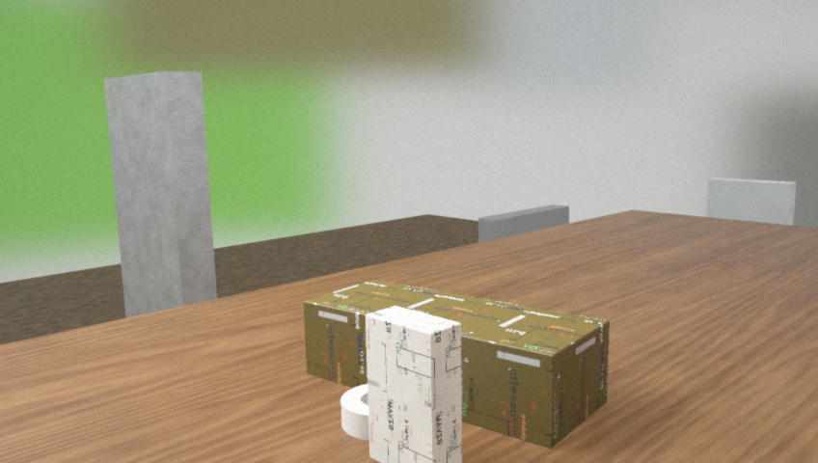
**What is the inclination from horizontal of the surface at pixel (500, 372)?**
90°

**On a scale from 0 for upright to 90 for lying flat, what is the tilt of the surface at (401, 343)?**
0°

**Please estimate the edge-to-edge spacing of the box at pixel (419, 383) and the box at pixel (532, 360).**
5 centimeters

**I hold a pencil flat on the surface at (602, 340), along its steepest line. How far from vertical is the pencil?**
0°

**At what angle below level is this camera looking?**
10°

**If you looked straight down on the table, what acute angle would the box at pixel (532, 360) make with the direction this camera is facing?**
52°

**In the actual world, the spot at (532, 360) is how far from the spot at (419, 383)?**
9 centimeters

